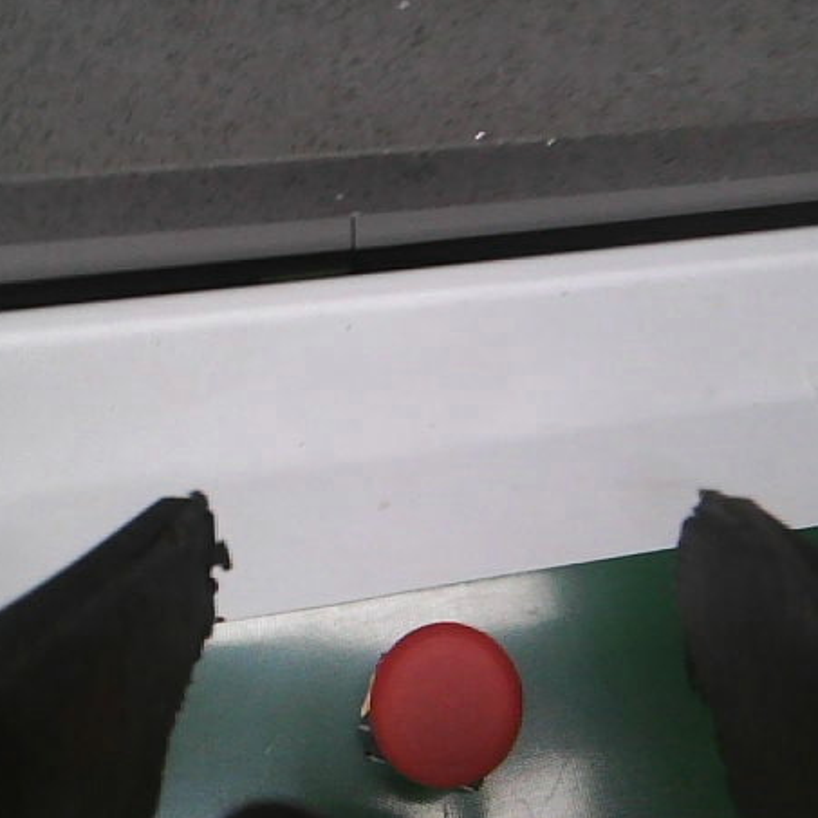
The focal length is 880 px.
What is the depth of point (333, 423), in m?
0.40
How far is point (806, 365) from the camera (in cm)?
42.8
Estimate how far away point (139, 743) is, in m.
0.10
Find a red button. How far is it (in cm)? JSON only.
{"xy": [446, 687], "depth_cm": 23.0}
